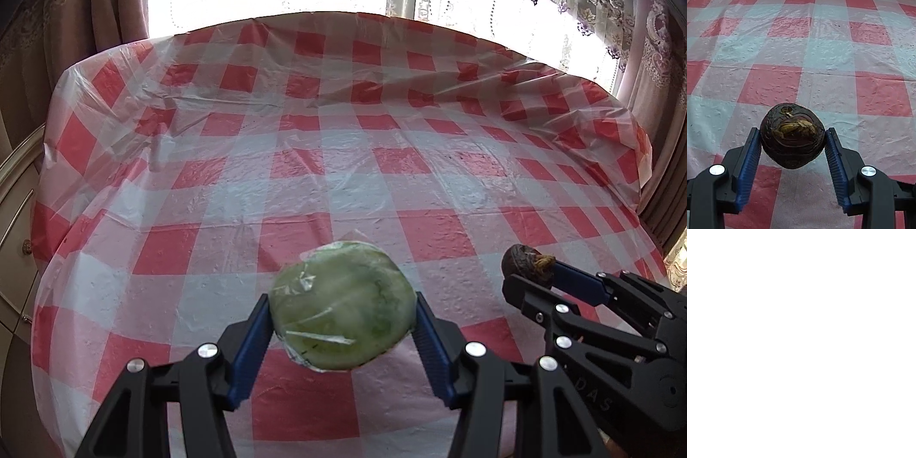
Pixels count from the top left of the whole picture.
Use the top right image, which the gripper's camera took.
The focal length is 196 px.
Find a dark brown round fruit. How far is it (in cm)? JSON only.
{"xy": [793, 136], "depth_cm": 10.6}
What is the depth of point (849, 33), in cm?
25.3
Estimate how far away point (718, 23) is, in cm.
29.9
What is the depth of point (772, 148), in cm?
11.0
